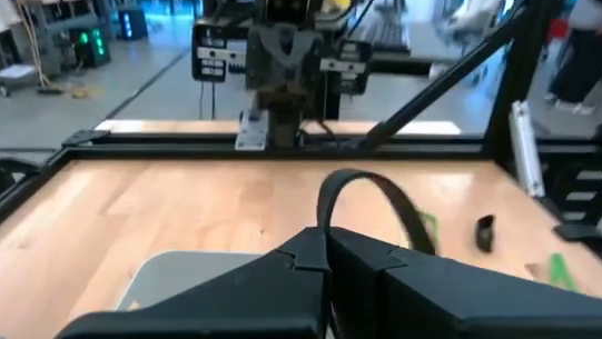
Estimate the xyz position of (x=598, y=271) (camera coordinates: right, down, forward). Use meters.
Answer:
(0.322, 0.111, 0.398)

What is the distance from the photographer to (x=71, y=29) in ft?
11.850

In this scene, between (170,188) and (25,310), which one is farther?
(170,188)

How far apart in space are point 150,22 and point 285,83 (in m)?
4.636

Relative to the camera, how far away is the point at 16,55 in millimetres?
3365

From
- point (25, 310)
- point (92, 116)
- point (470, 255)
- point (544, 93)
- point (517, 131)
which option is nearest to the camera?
point (25, 310)

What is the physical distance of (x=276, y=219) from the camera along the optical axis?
466 mm

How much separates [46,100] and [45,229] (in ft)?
11.289

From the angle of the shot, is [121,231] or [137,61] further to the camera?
[137,61]

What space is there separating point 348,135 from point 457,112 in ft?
7.743

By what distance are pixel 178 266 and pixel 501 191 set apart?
47.0 centimetres

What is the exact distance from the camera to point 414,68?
1012 mm

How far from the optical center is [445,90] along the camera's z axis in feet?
1.879

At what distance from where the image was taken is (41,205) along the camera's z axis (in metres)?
0.475

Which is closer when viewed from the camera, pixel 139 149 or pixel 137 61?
pixel 139 149

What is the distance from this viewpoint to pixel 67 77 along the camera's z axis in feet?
11.745

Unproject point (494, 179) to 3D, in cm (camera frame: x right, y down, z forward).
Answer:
(30.2, 1.6, 57.2)

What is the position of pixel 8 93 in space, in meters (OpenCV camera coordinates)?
(-2.741, -0.710, 3.248)

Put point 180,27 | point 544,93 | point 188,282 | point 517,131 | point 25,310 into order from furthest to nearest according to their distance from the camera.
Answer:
point 180,27 > point 544,93 > point 517,131 > point 25,310 > point 188,282

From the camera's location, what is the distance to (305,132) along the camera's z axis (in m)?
0.653

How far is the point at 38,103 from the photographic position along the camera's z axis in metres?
3.092

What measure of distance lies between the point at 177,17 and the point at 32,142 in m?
2.451

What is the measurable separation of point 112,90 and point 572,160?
370.1 centimetres
